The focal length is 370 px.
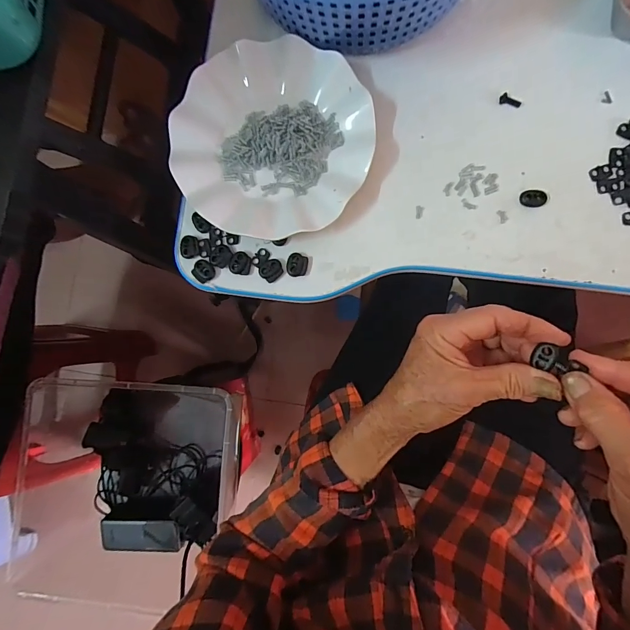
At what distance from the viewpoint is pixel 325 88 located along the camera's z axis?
1.137 feet

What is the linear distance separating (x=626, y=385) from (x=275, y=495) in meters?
0.27

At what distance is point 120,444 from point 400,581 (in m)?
0.51

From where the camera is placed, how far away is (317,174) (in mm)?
340

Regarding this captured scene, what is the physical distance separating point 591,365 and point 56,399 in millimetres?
1249

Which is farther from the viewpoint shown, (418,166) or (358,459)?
(418,166)

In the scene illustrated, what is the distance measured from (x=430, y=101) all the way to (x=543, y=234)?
0.16m

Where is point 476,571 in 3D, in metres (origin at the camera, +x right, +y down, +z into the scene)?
(0.135, 0.215, 0.311)

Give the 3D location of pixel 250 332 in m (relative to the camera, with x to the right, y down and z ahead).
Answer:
(-0.176, 0.048, 1.020)

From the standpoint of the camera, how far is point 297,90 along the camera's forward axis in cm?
35.8

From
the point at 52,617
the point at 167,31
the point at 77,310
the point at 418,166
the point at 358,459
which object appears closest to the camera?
the point at 358,459

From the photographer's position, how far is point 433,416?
0.26 m

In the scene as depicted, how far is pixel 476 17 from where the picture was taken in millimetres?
347

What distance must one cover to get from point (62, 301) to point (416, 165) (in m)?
1.11

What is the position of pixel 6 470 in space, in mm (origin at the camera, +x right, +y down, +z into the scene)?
(-493, 249, 592)

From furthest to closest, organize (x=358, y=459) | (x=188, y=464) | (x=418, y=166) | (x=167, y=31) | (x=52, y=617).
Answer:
(x=52, y=617), (x=188, y=464), (x=167, y=31), (x=418, y=166), (x=358, y=459)

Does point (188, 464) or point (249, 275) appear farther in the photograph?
point (188, 464)

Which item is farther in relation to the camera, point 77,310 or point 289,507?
point 77,310

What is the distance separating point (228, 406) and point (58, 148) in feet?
1.20

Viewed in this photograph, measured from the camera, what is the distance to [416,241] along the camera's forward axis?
1.099 ft

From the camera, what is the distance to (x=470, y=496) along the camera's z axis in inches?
14.61

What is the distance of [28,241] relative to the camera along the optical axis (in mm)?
618

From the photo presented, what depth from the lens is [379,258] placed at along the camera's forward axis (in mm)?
337
